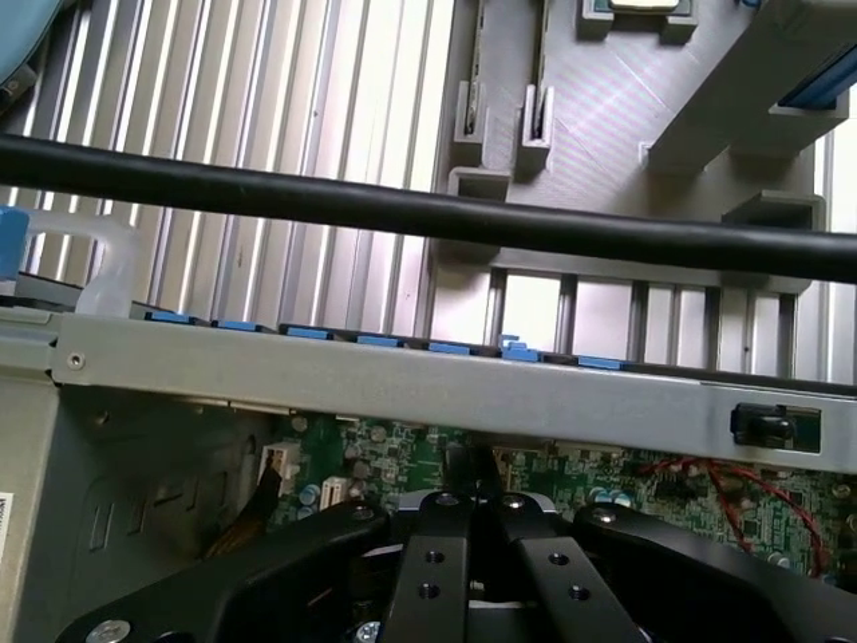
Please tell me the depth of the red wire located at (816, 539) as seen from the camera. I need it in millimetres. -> 250mm
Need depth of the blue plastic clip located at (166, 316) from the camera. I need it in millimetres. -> 149mm
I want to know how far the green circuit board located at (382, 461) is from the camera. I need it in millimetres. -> 271mm
